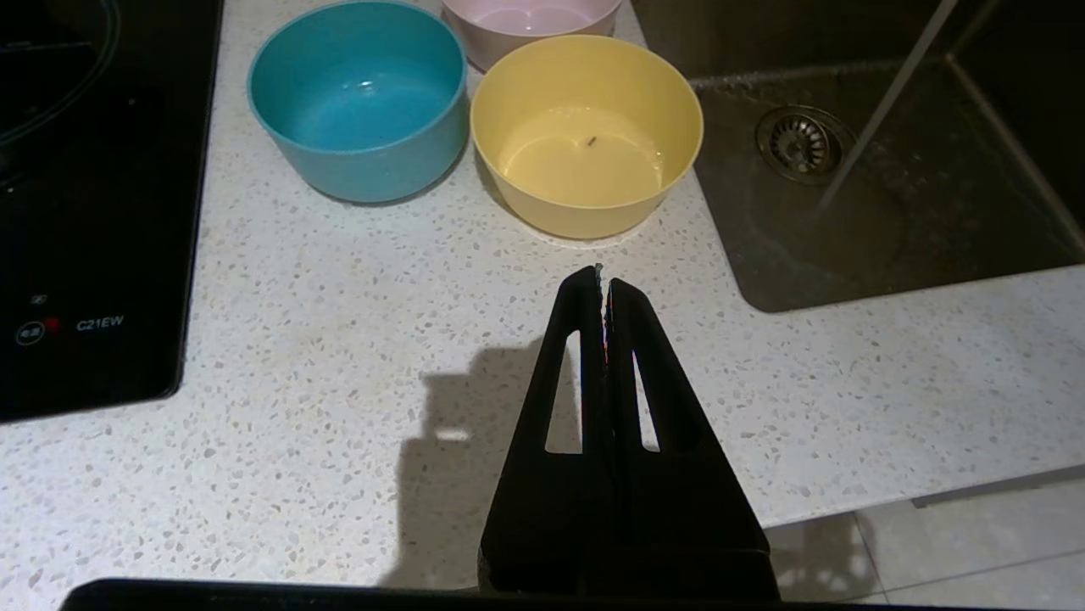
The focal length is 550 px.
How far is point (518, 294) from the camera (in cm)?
30.1
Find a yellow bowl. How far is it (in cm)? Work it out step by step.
Location: (586, 136)
Edge pixels: (512, 210), (648, 51)
Size in the image = √((648 - 512)² + (210 - 51)²) = 209 px
Real size ≈ 11.9 cm
Depth = focal length · real size / size in the image = 550 · 11.9 / 209 = 31.3 cm
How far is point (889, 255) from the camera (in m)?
0.312
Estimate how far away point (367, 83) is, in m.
0.342
